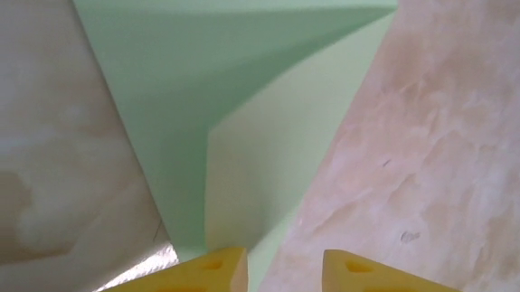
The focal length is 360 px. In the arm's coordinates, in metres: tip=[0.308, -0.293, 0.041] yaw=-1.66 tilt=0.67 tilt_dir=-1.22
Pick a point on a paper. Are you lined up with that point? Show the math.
Paper: at (236, 28)
Where the gripper would land, going straight down: (239, 228)
Offset right in the image ≈ 0.000 m
Offset up in the image ≈ 0.062 m
Image right, in the arm's axes = (cos(yaw), sin(yaw)) = (cos(-1.66), sin(-1.66)) = (-0.089, -0.996)
Image up, in the arm's axes = (-sin(yaw), cos(yaw)) = (0.996, -0.089)
Move = offset right × image right + offset up × image up = 0.000 × (-0.089, -0.996) + 0.062 × (0.996, -0.089) = (0.062, -0.006) m
Goal = tip + move = (0.308, -0.293) + (0.062, -0.006) = (0.370, -0.299) m
Length of the move = √(0.062² + (-0.006)²) = 0.062 m
Lined up (within 0.02 m)? 0.062 ≥ 0.02, so no
